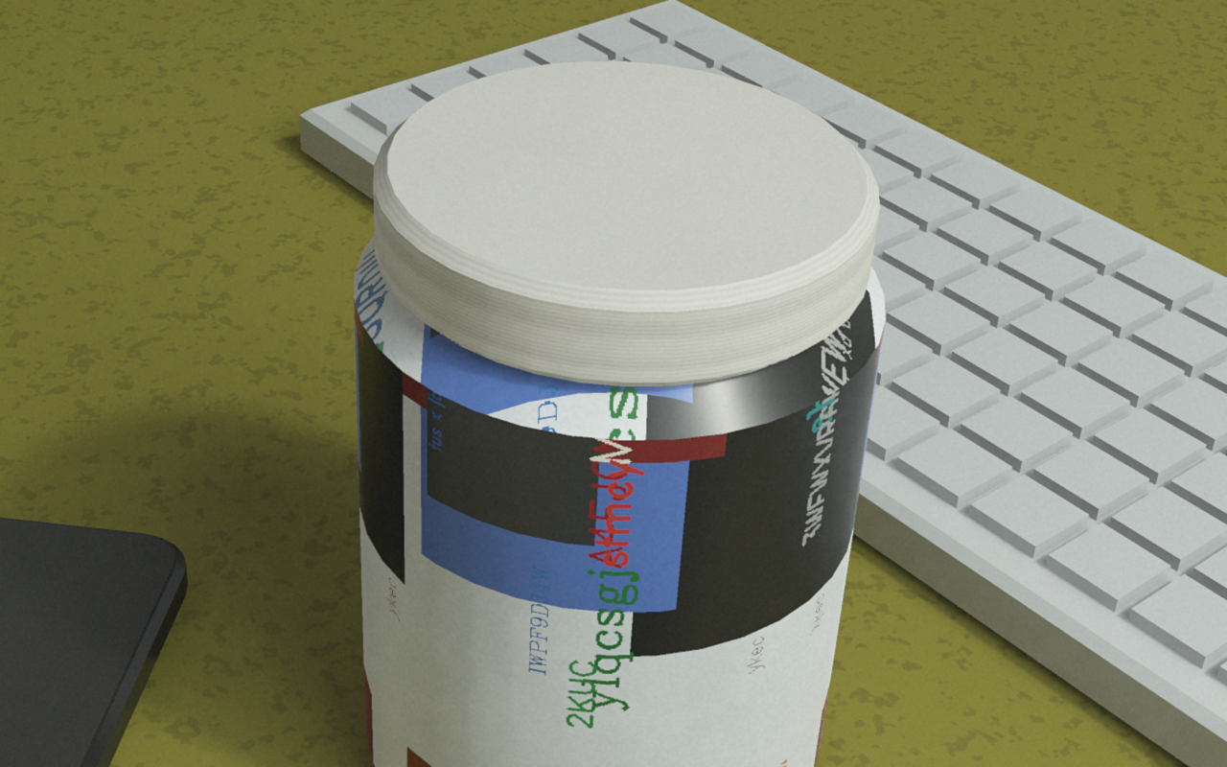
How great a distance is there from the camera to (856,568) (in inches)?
15.14

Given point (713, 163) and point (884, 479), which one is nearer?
point (713, 163)

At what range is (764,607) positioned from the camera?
11.17 inches

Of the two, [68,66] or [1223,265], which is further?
[68,66]

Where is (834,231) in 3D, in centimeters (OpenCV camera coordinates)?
(3.0, -2.1, 26.6)

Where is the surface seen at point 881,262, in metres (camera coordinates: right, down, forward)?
(0.061, -0.028, 0.449)

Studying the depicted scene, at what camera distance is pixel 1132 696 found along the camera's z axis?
34.6 cm

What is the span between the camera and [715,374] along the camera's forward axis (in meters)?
0.26

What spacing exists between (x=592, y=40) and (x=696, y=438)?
0.985 feet

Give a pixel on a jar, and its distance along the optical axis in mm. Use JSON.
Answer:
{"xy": [611, 420], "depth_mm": 258}

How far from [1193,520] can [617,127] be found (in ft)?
0.51

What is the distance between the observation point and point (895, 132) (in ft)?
1.66

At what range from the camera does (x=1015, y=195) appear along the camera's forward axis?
1.573 ft

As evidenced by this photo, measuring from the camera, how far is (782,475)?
10.65 inches

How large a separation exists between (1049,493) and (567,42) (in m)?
0.22

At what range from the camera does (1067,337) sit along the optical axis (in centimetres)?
42.6

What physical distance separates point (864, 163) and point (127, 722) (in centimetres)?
15.9

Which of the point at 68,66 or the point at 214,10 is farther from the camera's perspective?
the point at 214,10
